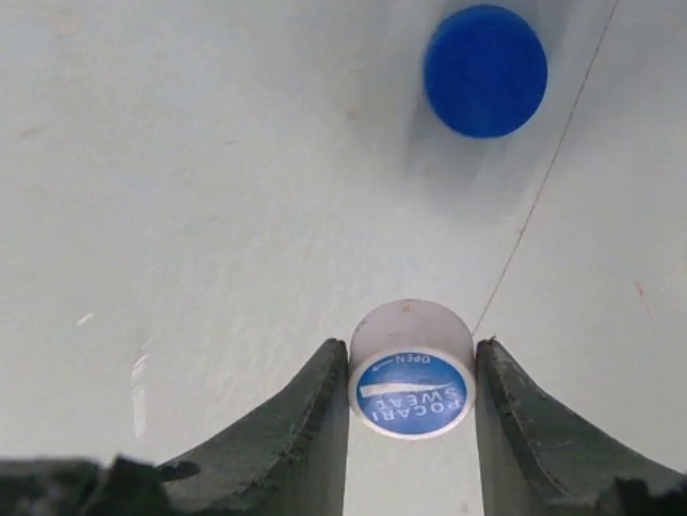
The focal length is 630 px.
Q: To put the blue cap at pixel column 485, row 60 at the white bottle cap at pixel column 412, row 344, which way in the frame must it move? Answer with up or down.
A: down
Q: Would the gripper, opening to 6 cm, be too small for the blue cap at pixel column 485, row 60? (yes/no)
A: No.
